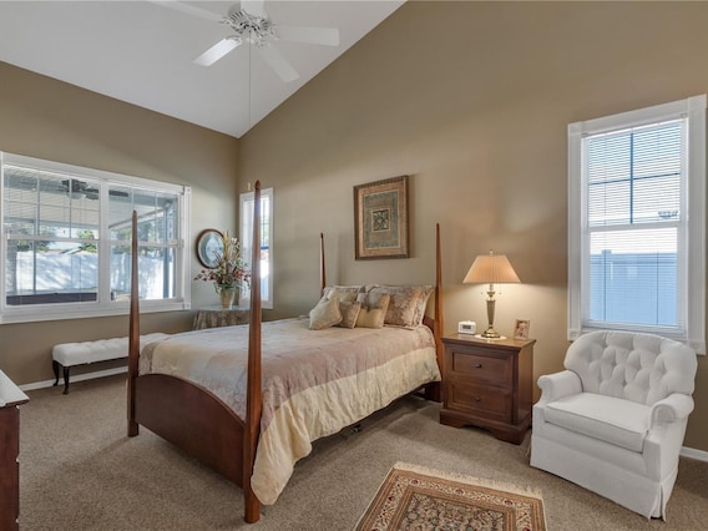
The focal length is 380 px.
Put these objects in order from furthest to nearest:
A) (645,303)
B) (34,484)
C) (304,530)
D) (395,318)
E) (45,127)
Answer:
(45,127) → (395,318) → (645,303) → (34,484) → (304,530)

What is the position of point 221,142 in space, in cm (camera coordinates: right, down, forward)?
(-204, -190, 596)

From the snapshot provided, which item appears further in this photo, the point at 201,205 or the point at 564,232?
the point at 201,205

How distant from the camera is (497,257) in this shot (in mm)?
3158

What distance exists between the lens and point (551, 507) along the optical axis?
2.05 meters

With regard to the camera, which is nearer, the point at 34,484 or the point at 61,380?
the point at 34,484

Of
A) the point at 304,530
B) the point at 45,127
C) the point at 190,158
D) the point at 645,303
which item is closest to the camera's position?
the point at 304,530

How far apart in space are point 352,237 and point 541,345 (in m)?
2.45

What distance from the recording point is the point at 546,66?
3212 millimetres

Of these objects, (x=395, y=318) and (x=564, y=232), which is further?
(x=395, y=318)

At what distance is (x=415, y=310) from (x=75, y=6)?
13.7 ft

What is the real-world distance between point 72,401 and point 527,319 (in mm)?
4435

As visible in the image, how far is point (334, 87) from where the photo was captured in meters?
4.86

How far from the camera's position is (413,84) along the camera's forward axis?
413cm

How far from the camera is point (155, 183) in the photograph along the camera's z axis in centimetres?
522

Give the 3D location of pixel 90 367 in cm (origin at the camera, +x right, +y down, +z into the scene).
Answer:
(-312, 121, 465)

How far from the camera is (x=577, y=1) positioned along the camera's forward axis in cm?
305

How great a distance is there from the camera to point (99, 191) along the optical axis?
4771 mm

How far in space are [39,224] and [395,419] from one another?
14.3 feet

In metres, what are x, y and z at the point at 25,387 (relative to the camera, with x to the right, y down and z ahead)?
(-3.51, 1.30, 4.23)

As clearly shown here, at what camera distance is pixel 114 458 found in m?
2.72

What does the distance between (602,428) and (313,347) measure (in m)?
1.84

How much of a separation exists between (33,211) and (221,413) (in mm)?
3752
